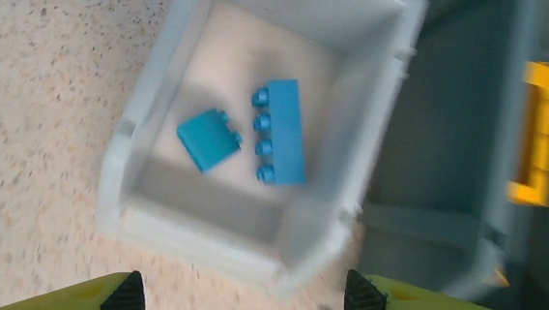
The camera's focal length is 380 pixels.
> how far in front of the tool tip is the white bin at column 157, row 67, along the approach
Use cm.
10.6
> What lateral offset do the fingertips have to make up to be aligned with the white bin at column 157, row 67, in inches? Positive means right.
-1.6
